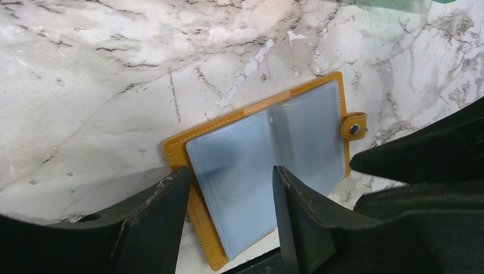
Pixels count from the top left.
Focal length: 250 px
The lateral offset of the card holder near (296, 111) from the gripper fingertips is 0.048 m to the right.
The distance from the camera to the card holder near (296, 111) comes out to 0.190 m.
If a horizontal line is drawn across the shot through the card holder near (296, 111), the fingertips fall below it.
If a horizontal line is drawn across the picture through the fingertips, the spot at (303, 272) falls below it.
